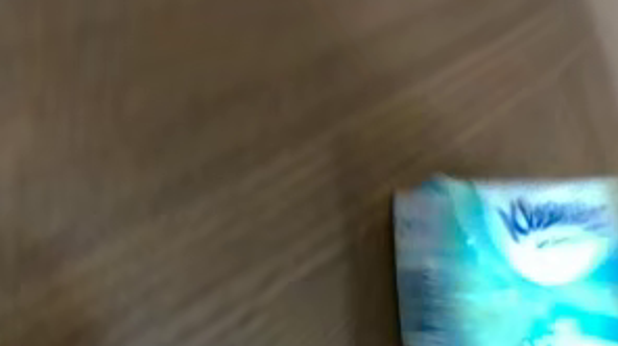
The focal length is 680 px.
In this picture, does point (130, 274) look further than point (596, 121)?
No

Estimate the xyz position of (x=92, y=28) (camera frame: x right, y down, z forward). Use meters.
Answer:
(-0.044, -0.029, 0.136)

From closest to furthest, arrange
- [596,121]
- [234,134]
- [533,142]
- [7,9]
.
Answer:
[7,9]
[234,134]
[533,142]
[596,121]

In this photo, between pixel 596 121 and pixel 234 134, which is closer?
pixel 234 134

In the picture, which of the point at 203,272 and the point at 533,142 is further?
the point at 533,142

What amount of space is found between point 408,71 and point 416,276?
62mm

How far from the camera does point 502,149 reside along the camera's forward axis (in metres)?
0.223

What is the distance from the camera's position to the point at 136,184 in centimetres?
13.6

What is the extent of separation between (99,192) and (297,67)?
0.205 ft

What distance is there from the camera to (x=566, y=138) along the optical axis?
256 mm

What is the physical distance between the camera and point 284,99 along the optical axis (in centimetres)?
16.5

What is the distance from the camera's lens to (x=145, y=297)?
0.132 m

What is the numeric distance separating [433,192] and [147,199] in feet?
0.242

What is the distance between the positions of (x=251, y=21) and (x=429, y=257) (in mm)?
72

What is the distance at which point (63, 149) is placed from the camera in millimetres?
127

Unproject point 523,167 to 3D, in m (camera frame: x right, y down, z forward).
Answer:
(0.071, -0.002, 0.228)

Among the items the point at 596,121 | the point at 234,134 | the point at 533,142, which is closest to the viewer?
the point at 234,134

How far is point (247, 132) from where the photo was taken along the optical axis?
0.156 meters

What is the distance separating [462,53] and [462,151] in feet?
0.107

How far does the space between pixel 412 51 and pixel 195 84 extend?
77mm

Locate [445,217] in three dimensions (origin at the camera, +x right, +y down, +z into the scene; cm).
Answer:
(3.4, 1.1, 16.9)

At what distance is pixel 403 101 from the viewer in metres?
0.194

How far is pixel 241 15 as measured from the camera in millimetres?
161
